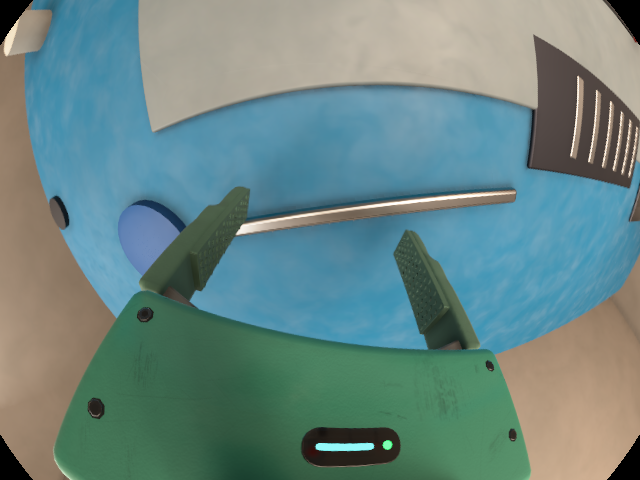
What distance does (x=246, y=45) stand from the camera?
0.336 ft

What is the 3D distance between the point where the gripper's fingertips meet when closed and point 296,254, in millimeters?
63

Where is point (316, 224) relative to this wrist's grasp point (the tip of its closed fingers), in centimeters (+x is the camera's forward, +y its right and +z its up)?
(2.4, -0.7, 0.1)

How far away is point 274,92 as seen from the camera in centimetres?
12.2

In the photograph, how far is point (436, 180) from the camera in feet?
0.508

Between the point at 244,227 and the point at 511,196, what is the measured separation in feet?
0.758

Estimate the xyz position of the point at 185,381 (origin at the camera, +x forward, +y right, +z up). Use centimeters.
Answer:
(3.0, -2.5, -2.6)

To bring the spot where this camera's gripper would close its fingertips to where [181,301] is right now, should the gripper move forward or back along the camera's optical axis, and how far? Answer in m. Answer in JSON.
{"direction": "back", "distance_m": 0.086}

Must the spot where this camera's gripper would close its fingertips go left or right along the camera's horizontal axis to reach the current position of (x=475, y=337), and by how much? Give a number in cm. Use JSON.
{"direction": "right", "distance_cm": 6.1}

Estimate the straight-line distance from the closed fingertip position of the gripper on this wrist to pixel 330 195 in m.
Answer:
0.031

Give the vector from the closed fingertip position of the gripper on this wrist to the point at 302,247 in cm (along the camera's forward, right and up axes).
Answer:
(4.8, -2.0, -1.7)

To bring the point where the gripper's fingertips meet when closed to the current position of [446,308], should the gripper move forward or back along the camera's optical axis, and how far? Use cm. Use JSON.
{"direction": "back", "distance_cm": 5.8}

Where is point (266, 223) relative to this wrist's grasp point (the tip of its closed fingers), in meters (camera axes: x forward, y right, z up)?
(0.025, -0.046, 0.002)

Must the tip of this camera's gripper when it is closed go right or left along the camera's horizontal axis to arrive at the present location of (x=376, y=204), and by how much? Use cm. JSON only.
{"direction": "right", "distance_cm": 3.6}

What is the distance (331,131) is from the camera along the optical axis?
141mm

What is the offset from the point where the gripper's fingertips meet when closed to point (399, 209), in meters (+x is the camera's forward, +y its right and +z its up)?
(0.014, 0.054, 0.012)

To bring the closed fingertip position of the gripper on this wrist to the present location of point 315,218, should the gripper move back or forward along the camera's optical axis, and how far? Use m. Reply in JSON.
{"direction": "forward", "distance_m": 0.021}

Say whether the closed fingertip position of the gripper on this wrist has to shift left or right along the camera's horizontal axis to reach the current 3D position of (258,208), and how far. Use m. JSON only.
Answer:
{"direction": "left", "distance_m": 0.054}
